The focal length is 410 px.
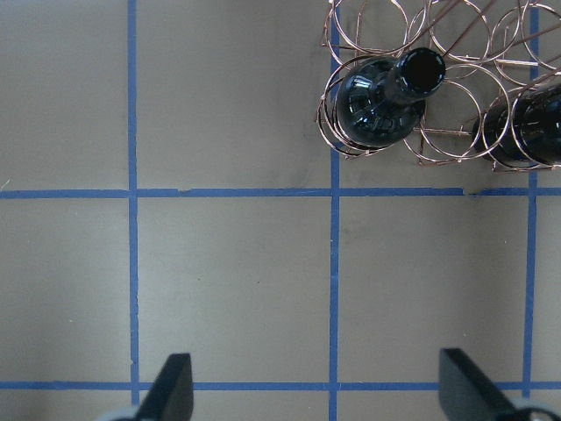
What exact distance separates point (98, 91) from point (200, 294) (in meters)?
0.27

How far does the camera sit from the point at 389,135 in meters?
0.32

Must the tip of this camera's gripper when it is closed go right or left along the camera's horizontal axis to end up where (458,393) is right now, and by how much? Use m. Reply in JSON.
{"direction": "right", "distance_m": 0.044}

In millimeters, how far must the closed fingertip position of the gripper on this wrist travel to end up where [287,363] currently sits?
363

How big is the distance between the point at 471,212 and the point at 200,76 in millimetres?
362

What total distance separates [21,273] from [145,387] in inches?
8.10

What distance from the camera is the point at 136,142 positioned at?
489 millimetres

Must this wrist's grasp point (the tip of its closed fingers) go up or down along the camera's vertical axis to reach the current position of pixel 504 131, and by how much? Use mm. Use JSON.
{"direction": "up", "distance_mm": 132}

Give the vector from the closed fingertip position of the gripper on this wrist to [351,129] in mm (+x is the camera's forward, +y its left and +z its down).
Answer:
(173, -45, -124)

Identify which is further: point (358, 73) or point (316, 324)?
point (316, 324)

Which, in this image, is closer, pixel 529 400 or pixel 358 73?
pixel 358 73

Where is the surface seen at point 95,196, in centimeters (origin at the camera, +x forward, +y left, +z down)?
(49.1, 22.6, -1.6)

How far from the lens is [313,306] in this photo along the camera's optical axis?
496mm

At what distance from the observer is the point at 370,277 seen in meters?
0.49

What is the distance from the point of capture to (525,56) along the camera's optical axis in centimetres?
48.3

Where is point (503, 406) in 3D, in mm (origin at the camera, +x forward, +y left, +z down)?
(110, -60, 53)

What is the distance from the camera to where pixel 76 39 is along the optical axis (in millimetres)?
484

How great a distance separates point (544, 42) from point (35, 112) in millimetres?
615

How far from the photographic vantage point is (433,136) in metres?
0.49

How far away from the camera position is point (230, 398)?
501 mm

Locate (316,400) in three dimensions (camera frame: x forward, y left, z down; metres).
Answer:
(0.500, -0.041, 0.233)

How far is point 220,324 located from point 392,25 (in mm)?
412

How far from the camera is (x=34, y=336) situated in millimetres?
499

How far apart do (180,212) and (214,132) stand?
4.11 inches
